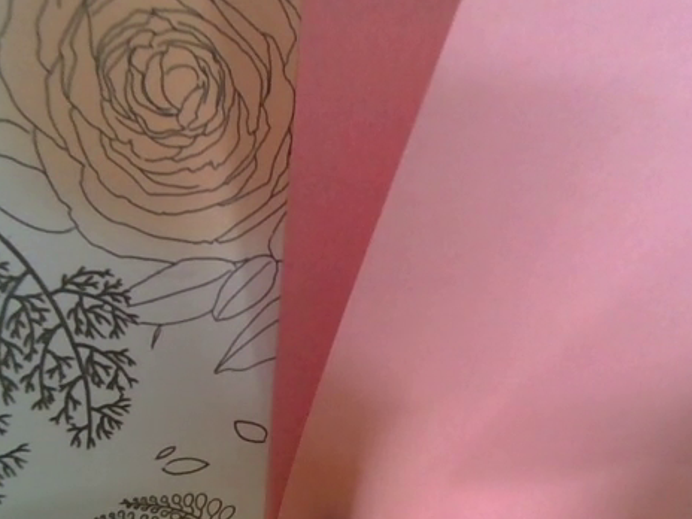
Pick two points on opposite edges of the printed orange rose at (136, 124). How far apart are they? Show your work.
Physical size: about 3.0 cm
Edges: (32, 124), (290, 124)
Size in the image = 290 - 32 = 258 px
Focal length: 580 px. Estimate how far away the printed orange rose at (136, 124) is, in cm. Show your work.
Distance from the camera = focal length * physical size / size in the image = 580 * 3.0 / 258 = 6.7 cm
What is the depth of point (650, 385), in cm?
10.5
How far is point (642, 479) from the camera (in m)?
0.113
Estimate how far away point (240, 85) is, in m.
0.072
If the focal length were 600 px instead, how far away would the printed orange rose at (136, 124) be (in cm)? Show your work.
Distance from the camera = focal length * physical size / size in the image = 600 * 3.0 / 258 = 7.0 cm
